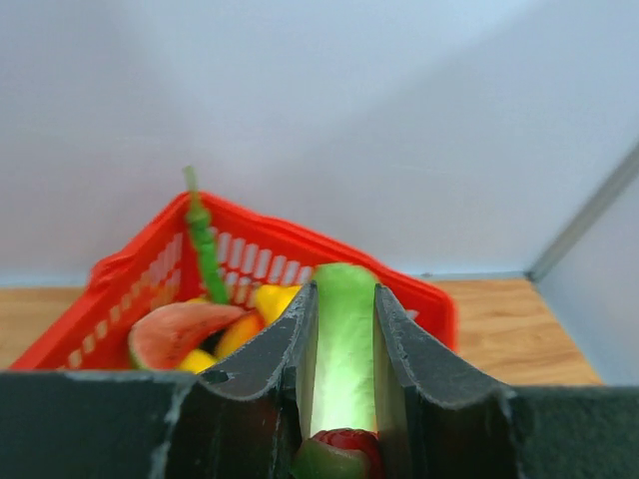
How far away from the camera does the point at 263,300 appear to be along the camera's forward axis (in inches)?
18.82

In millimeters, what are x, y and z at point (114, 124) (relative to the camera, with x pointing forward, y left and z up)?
(498, 228, 129)

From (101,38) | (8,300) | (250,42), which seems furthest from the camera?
(8,300)

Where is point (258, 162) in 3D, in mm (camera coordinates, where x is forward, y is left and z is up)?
(584, 81, 103)

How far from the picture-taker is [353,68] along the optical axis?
52.6 centimetres

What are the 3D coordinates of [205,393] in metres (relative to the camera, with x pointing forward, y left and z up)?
(0.040, 0.010, -0.014)

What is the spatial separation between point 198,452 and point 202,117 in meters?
0.521

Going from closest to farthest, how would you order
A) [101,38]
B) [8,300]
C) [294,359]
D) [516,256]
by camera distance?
1. [294,359]
2. [101,38]
3. [8,300]
4. [516,256]

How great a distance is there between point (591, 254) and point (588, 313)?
0.126 meters

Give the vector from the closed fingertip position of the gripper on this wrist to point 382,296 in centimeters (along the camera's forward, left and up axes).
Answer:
(-2.0, -0.9, 0.2)

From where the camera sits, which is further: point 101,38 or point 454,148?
point 454,148

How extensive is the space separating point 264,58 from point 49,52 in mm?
207

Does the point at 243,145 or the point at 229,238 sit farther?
the point at 243,145

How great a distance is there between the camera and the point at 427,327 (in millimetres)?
462

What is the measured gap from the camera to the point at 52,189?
533 mm

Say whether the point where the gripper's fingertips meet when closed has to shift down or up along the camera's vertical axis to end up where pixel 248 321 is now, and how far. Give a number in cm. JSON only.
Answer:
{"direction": "down", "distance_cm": 7.0}

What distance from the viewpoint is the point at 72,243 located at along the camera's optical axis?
596 millimetres

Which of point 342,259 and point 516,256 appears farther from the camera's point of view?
point 516,256

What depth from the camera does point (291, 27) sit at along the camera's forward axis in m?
0.473

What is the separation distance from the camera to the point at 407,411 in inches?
2.75

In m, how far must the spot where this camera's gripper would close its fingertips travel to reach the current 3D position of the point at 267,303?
0.334

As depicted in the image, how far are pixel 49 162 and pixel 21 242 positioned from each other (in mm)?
134

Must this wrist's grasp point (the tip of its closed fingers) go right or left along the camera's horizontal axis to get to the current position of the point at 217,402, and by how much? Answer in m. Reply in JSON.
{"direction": "left", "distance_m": 0.019}

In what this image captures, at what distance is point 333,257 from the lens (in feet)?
1.518

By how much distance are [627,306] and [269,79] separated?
0.791m

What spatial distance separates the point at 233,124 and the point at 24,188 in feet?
0.822

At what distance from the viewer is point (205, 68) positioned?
481 millimetres
